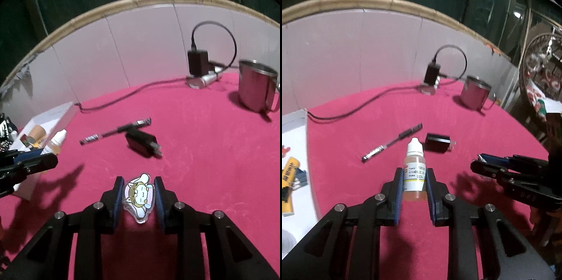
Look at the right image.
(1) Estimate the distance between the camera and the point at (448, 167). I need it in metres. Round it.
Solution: About 0.23 m
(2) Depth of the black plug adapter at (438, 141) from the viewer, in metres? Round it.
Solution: About 0.23 m
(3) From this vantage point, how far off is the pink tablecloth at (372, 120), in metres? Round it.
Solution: About 0.27 m
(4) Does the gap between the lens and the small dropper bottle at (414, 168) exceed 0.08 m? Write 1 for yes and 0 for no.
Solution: 1
